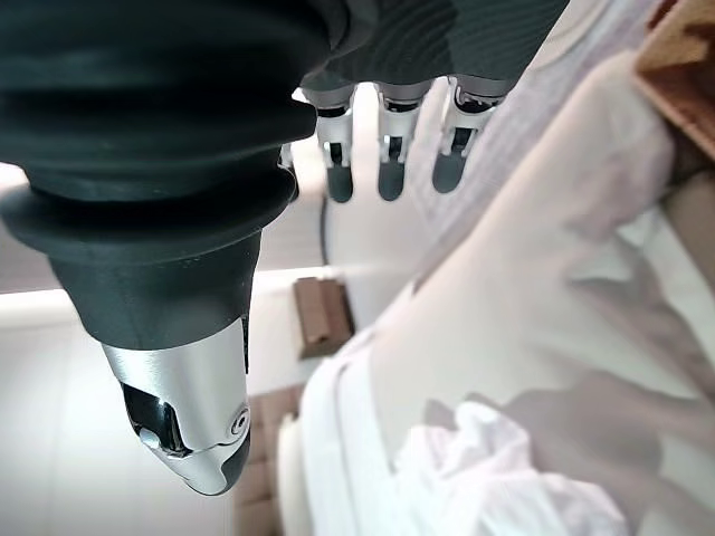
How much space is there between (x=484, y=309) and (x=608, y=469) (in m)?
0.22

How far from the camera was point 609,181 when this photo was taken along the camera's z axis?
0.45 metres

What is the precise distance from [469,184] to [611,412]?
0.85m

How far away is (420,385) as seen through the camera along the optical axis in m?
0.64

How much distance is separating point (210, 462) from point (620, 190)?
54.5 cm

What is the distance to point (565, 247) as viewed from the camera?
1.470 ft

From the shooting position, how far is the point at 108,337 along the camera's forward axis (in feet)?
0.20

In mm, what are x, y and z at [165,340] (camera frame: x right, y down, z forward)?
(-31, 10, 61)

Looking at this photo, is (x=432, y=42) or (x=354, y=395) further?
(x=354, y=395)

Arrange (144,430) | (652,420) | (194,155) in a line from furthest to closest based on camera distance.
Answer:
(652,420) → (144,430) → (194,155)

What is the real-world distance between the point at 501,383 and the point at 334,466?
2.843 feet

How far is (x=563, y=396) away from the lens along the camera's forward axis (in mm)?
419

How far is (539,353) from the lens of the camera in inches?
17.40

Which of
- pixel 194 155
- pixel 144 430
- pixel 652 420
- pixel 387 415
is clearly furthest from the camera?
pixel 387 415

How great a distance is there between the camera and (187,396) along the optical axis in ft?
0.22

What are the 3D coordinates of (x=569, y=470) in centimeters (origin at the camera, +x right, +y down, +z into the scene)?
(26.1, 21.9, 40.7)

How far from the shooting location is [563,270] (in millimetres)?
442

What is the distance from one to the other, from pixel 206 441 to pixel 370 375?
0.82 m

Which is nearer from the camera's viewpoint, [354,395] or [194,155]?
[194,155]

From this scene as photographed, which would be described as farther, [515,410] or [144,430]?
[515,410]

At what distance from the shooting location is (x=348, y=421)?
1.04 m

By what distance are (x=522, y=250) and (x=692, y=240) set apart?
18.1 centimetres

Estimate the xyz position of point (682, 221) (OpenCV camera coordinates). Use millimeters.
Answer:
(408, -72, 422)
